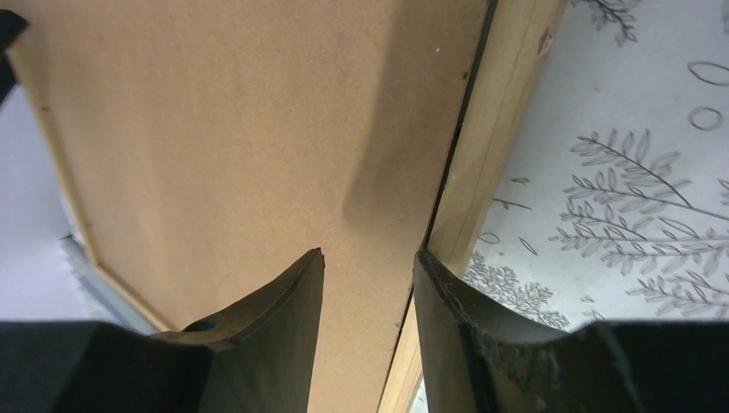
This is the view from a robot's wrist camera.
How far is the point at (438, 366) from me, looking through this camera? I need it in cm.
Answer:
8.9 cm
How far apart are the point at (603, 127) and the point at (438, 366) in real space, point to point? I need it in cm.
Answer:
8.5 cm
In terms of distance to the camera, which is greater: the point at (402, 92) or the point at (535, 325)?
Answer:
The point at (402, 92)
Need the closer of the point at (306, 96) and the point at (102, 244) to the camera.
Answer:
The point at (306, 96)
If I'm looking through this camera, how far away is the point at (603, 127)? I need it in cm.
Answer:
11.1 cm
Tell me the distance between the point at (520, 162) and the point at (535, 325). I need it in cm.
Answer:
7.3 cm
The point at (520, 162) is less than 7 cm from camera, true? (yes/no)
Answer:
No
